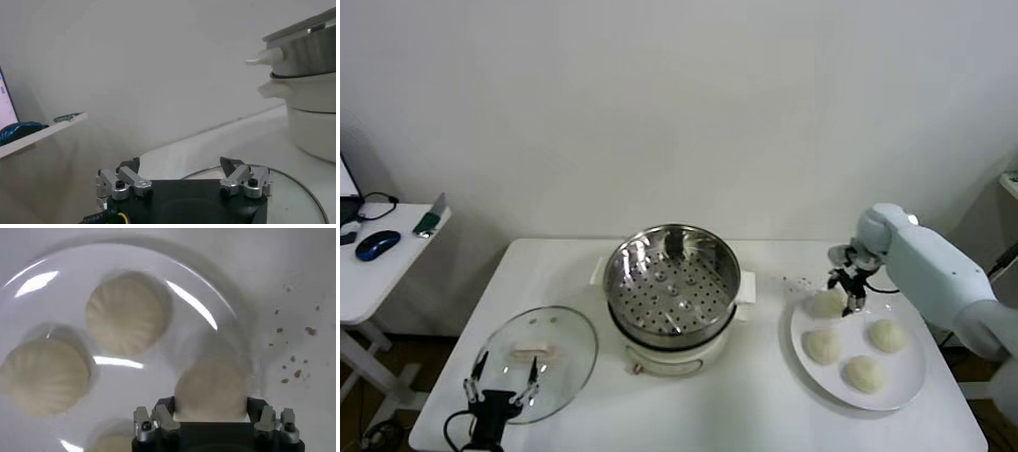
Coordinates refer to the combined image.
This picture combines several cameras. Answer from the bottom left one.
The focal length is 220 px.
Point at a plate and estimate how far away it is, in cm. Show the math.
Location: (191, 300)
Edges: (39, 259), (131, 421)
Size in the image = √((131 - 39)² + (421 - 259)²) = 186 px
Physical size ≈ 20.0 cm
Distance = focal length · physical size / size in the image = 220 · 20.0 / 186 = 23.7 cm
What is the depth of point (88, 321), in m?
0.229
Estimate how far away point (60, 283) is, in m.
0.234
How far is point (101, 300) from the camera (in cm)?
22.4
